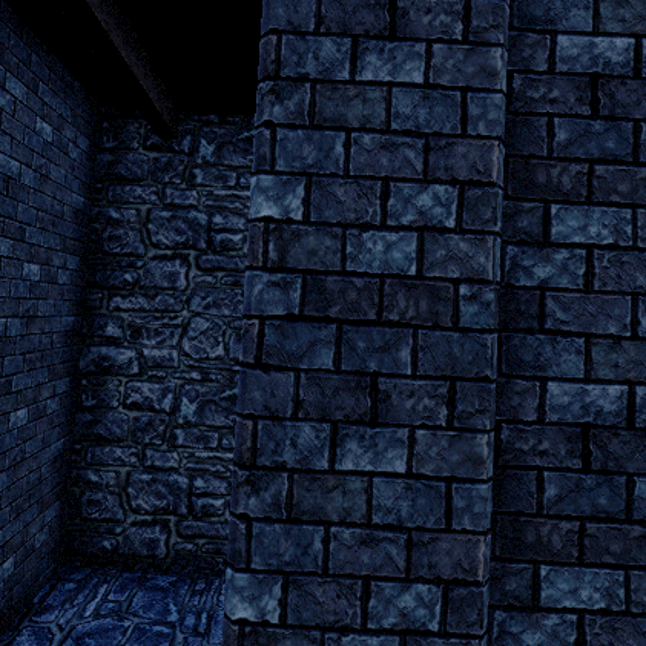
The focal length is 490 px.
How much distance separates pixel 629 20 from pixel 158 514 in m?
6.65

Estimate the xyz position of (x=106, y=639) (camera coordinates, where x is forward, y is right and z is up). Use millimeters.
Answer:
(5093, -2206, -3171)

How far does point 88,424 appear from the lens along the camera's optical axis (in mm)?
6289

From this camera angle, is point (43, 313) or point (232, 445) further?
point (232, 445)

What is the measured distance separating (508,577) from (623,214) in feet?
5.23

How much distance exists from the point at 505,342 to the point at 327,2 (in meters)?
1.57

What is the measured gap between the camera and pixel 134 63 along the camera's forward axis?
4409mm

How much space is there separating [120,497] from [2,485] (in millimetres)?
1836

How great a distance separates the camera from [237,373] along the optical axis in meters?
6.41

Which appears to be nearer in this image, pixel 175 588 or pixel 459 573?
pixel 459 573

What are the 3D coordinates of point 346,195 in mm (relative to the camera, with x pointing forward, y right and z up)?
(1877, 84, 499)

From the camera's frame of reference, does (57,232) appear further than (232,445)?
No

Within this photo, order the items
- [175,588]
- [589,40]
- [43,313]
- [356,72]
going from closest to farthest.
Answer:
[356,72]
[589,40]
[43,313]
[175,588]

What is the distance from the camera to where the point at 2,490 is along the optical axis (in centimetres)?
472

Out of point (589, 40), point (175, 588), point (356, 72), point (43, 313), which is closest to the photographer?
point (356, 72)

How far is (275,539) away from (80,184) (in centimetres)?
545

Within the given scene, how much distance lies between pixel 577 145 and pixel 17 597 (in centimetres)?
646

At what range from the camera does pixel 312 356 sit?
1.88m

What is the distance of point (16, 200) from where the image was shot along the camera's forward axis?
14.6 feet

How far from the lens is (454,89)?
1897 millimetres

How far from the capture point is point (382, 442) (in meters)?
1.91

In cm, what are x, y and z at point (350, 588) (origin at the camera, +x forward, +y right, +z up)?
(192, 9, -97)

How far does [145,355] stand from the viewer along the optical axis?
632 cm
